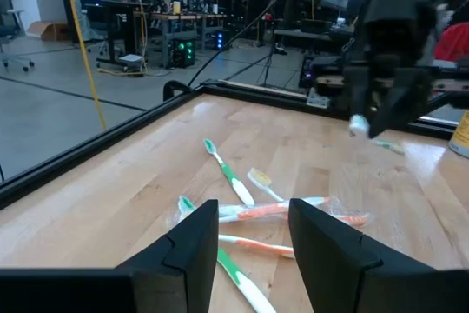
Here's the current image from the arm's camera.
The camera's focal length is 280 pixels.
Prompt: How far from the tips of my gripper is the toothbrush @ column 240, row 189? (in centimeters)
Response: 27.2

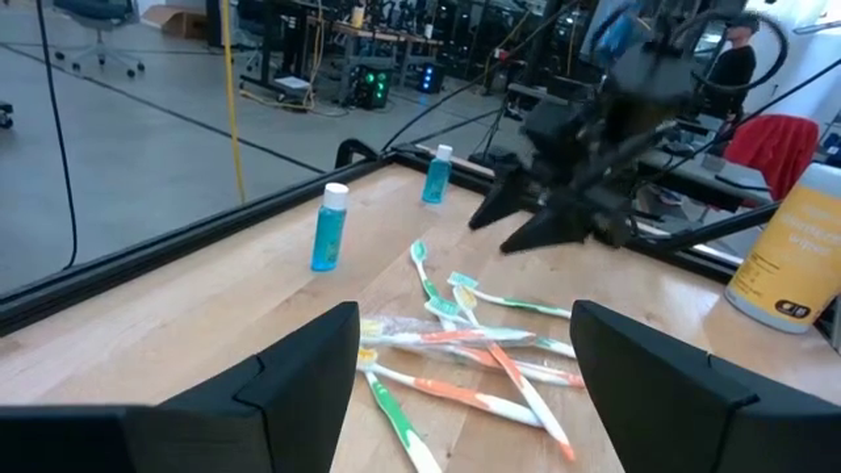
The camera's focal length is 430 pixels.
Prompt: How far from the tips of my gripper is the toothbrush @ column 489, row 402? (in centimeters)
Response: 24.6

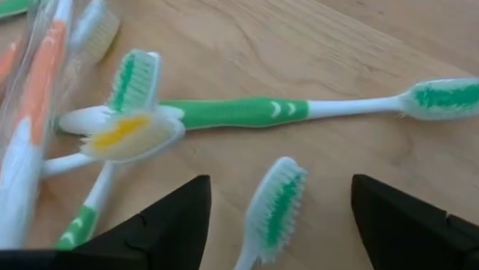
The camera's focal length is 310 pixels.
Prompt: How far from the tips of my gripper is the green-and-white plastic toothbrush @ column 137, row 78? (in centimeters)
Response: 6.7

